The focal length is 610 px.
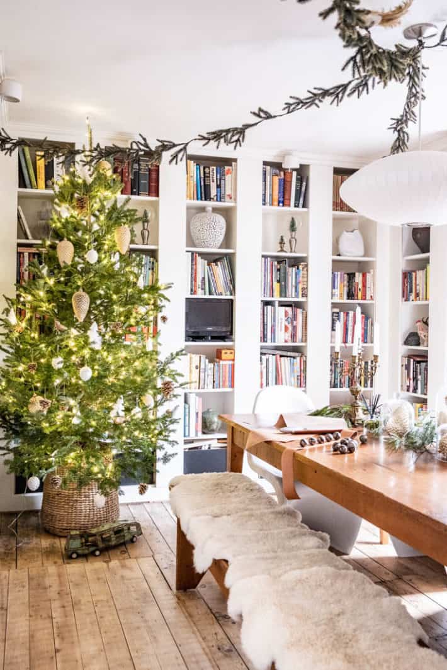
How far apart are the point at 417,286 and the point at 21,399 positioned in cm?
292

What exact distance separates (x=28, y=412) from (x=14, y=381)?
7.8 inches

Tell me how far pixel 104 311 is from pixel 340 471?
2.03 m

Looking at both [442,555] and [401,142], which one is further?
[401,142]

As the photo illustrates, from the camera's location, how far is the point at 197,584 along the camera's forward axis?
2920 mm

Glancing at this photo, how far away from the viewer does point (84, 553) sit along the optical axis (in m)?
3.29

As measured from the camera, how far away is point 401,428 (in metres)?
2.46

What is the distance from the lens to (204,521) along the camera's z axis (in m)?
2.32

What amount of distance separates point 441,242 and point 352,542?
2.14 meters

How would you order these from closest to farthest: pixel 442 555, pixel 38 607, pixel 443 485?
pixel 442 555 < pixel 443 485 < pixel 38 607

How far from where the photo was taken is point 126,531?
350cm

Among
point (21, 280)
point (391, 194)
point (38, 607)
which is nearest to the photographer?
point (391, 194)

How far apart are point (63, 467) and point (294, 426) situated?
5.25 ft

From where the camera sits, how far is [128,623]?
256 centimetres

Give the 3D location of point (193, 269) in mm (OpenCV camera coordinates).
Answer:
(-220, -483, 4520)

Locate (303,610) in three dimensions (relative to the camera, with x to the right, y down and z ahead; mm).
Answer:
(217, 747, 1661)

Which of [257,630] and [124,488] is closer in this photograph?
[257,630]

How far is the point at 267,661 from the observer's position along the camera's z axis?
1598mm

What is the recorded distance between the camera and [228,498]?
2580 millimetres

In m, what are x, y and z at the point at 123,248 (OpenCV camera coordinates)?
(-0.58, -0.50, 3.53)

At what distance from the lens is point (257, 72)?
3152mm

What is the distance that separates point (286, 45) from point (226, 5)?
0.45 meters
